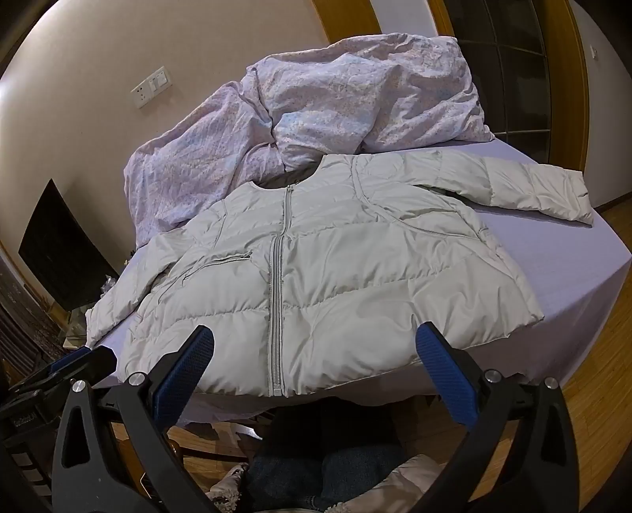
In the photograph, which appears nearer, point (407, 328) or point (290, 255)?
point (407, 328)

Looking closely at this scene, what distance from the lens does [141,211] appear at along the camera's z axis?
65.5 centimetres

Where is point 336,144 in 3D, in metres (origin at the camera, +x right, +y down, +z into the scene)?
(0.052, -0.280, 0.564)

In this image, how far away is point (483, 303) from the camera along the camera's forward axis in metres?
0.177

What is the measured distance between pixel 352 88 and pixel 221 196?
0.447 meters

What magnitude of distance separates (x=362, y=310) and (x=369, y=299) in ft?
0.062

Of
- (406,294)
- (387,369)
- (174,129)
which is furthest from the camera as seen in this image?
(174,129)

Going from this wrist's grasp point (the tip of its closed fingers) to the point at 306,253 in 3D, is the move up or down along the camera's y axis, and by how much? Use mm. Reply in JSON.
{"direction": "up", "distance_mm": 39}

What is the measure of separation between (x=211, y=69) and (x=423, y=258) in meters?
0.797

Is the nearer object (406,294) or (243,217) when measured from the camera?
(406,294)

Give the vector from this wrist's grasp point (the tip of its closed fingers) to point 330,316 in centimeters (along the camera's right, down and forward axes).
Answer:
(1.3, 2.3, 10.5)

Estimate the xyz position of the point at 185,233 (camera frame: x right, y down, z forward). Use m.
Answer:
(-0.312, -0.054, 0.523)

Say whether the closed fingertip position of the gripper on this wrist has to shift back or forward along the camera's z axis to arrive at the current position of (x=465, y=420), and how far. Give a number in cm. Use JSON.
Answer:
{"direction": "back", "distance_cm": 7.6}

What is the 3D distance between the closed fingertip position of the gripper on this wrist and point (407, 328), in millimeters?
99

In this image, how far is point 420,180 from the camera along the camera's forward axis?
14.15 inches

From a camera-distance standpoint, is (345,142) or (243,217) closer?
(243,217)

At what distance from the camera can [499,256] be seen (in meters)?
0.220

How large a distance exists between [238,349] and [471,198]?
0.385m

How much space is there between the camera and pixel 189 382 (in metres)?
0.081

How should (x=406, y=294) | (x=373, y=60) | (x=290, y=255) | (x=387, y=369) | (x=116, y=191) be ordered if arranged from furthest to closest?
(x=116, y=191) → (x=373, y=60) → (x=290, y=255) → (x=406, y=294) → (x=387, y=369)

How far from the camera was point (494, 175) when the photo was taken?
0.342 meters

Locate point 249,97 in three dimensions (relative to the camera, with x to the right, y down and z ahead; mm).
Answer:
(-185, -439, 552)

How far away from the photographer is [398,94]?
19.18 inches

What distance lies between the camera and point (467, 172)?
0.349m

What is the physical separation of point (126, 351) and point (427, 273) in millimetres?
443

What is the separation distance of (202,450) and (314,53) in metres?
1.553

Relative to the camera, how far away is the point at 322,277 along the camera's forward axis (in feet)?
0.917
